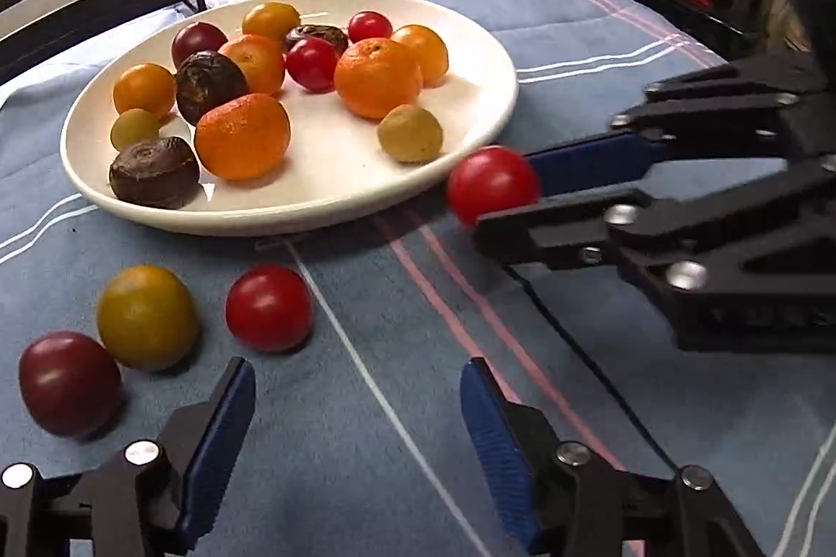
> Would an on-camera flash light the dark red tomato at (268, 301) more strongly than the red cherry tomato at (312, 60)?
yes
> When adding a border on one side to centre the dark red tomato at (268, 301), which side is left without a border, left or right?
right
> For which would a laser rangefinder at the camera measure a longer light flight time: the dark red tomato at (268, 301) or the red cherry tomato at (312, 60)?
the red cherry tomato
